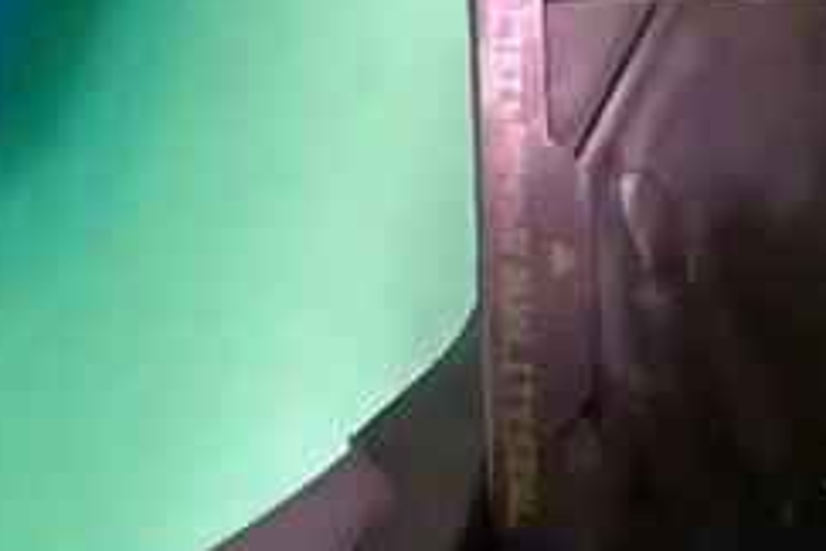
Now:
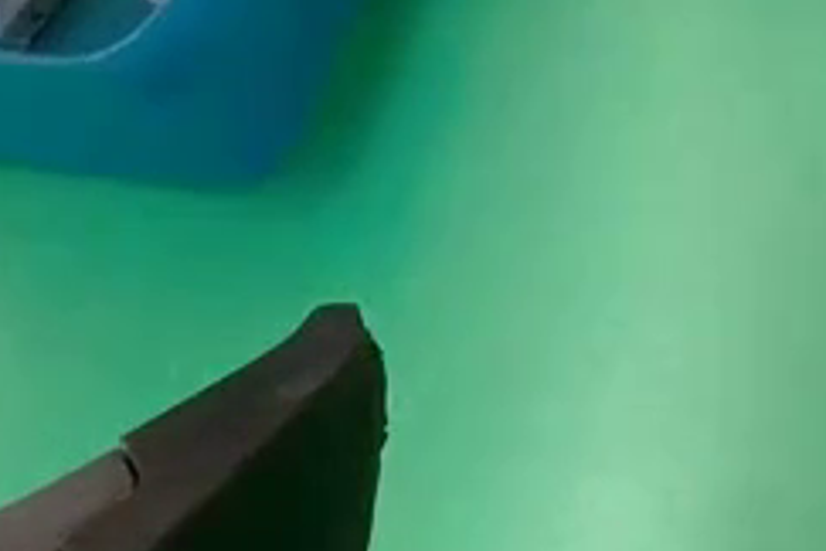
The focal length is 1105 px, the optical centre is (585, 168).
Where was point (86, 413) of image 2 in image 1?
out of view
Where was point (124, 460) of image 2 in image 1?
on the gripper
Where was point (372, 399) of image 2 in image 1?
on the gripper
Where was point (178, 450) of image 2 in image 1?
on the gripper
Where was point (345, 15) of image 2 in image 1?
out of view
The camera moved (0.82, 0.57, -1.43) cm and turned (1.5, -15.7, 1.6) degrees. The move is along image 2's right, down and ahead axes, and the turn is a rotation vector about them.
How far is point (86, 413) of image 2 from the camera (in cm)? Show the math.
In image 1: out of view, so can't triangulate
Depth ≈ 25.6 cm
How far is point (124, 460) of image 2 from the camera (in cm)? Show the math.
In image 1: it moves with the camera, so can't triangulate
Depth ≈ 7.2 cm
